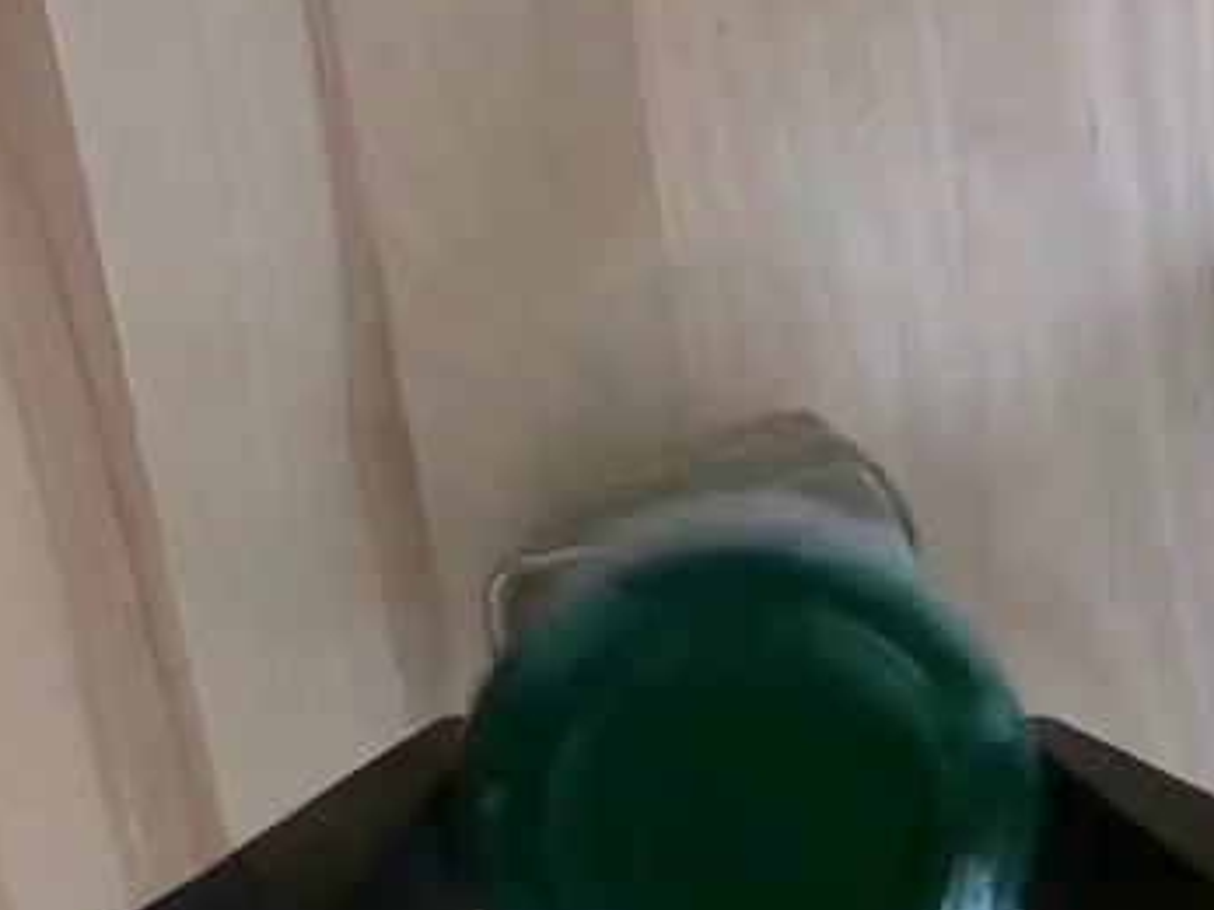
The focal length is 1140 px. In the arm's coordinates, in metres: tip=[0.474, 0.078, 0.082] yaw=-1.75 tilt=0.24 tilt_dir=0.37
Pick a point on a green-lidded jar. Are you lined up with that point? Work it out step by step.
Green-lidded jar: pixel (743, 799)
Going straight down, the gripper lands at: (747, 756)
Offset right in the picture ≈ 0.001 m
Offset up in the picture ≈ 0.004 m
Picture right, in the arm's axes = (cos(yaw), sin(yaw)) = (cos(-1.75), sin(-1.75)) = (-0.178, -0.984)
Picture up, in the arm's axes = (-sin(yaw), cos(yaw)) = (0.984, -0.178)
Move = offset right × picture right + offset up × picture up = 0.001 × (-0.178, -0.984) + 0.004 × (0.984, -0.178) = (0.004, -0.002) m
New position = tip + move = (0.474, 0.078) + (0.004, -0.002) = (0.478, 0.076) m
Length of the move = √(0.004² + (-0.002)²) = 0.004 m
Lined up (within 0.02 m)? 0.004 < 0.02, so yes
